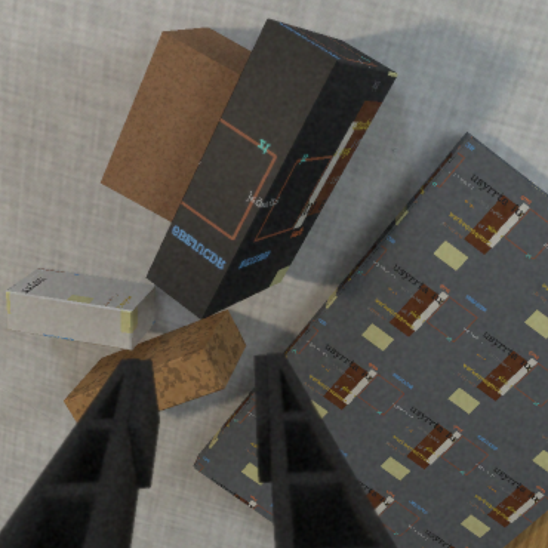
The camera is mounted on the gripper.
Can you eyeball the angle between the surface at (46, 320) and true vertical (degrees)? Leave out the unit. 90
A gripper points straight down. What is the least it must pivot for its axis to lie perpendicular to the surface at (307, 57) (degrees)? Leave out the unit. 17
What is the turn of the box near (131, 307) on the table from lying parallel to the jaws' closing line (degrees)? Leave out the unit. 6
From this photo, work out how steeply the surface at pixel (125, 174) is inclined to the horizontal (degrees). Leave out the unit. 0
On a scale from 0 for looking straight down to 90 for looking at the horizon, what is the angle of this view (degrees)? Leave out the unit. 23
